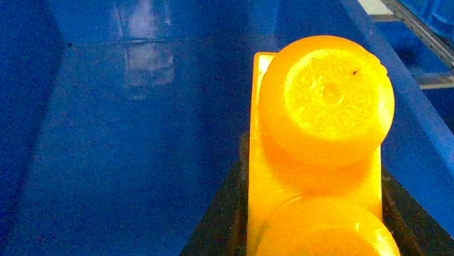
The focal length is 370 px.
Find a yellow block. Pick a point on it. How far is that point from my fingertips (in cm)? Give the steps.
Where the fingertips would meet: pixel (307, 178), depth ≈ 10.0 cm
Yellow block: pixel (321, 248), depth ≈ 6.4 cm
Ahead = object depth − fingertip depth = 6.4 − 10.0 = -3.6 cm
Right of the fingertips ≈ -0.1 cm
Down from the fingertips ≈ 0.4 cm
Distance = √(ahead² + right² + down²) = √((-3.6)² + (-0.1)² + 0.4²) = 3.6 cm
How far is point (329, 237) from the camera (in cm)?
6.4
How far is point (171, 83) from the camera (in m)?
0.490
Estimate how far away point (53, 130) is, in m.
0.418
